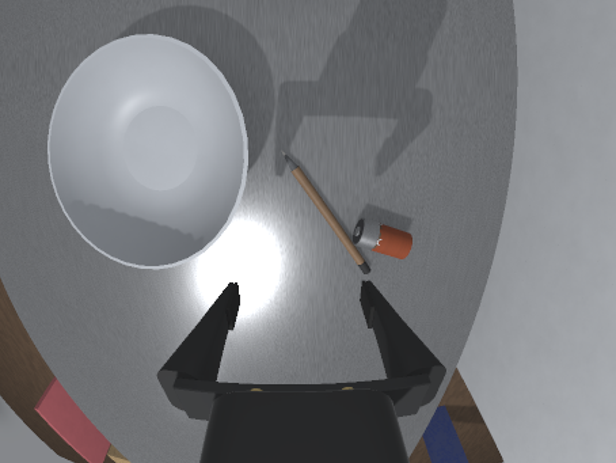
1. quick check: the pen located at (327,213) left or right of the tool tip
Right.
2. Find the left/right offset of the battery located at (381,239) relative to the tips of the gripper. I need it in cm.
Just about 7.1cm right.
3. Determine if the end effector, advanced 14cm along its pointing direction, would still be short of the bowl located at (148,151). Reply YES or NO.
NO
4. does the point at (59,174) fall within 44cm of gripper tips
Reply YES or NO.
YES
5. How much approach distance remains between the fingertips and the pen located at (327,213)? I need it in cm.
That'd be 8.8cm.
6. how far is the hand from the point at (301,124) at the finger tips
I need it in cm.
13.7cm.
